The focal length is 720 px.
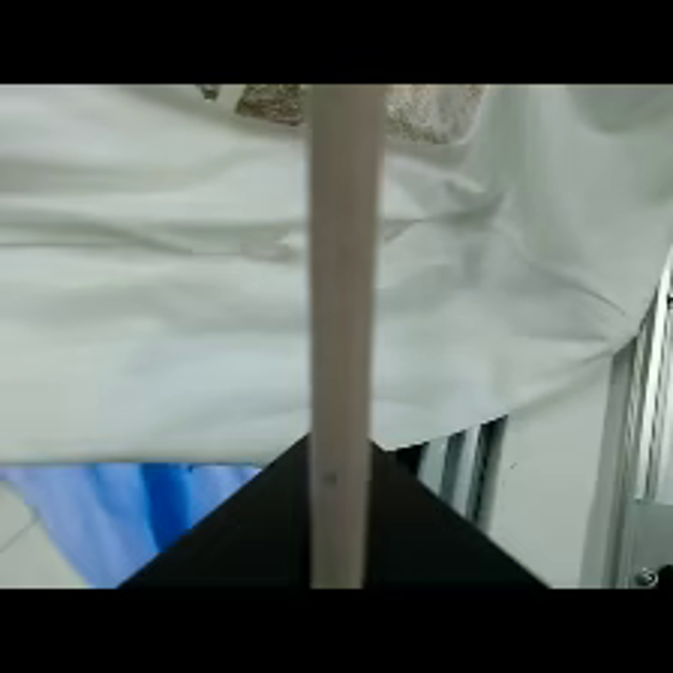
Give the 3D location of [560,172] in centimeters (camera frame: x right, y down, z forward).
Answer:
(14.9, -10.6, 43.6)

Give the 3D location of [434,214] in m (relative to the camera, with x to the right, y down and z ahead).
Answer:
(0.069, -0.076, 0.414)

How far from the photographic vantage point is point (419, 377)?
0.395 meters

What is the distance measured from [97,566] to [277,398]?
0.121 m

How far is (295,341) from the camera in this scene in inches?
15.20

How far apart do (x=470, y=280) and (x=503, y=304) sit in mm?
24

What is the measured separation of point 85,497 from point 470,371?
21.4 centimetres

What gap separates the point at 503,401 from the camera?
0.405m

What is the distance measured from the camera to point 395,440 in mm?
385

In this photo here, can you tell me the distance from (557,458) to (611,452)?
3.5cm

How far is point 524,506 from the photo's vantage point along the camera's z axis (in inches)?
15.68

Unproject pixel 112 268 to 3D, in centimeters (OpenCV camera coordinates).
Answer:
(-10.3, -4.0, 36.9)

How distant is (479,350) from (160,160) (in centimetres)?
20.3

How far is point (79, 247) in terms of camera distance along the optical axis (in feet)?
1.205

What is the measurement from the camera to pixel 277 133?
1.311 feet

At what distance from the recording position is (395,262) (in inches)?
15.91

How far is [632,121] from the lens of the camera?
45.2 centimetres

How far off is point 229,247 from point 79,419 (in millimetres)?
117
